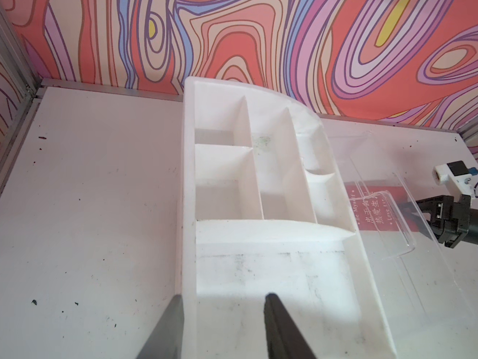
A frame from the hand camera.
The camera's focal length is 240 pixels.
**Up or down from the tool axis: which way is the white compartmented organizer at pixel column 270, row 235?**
Go down.

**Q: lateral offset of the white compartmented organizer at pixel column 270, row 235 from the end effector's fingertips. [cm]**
4.1 centimeters right or so.

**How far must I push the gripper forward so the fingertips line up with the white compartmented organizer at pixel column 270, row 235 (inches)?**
4.2 inches more.

